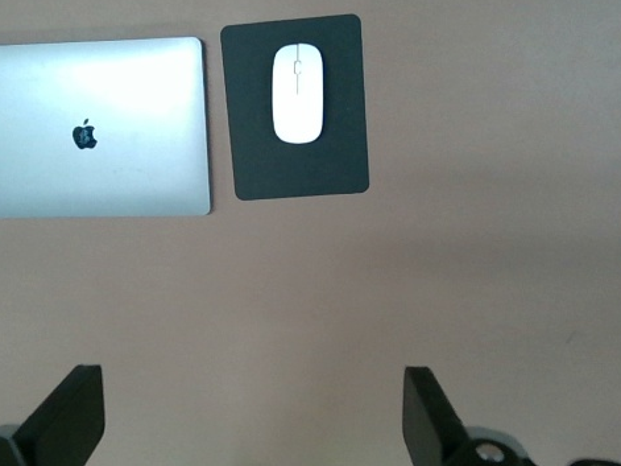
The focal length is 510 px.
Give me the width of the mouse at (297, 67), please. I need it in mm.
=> 58 mm.
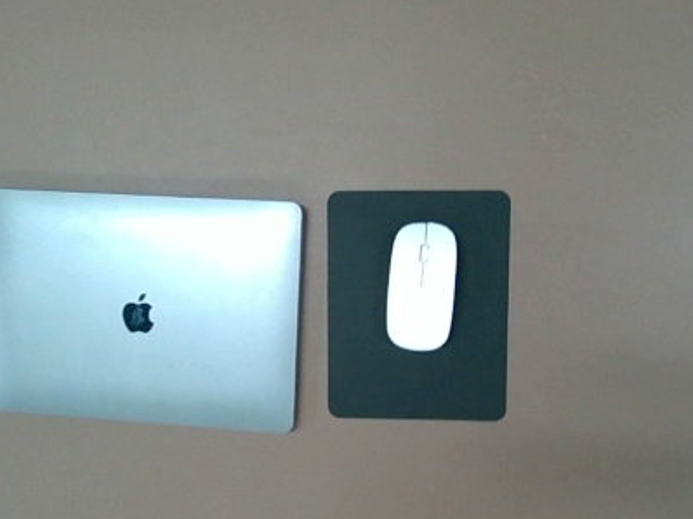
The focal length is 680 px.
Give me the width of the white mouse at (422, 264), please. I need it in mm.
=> 57 mm.
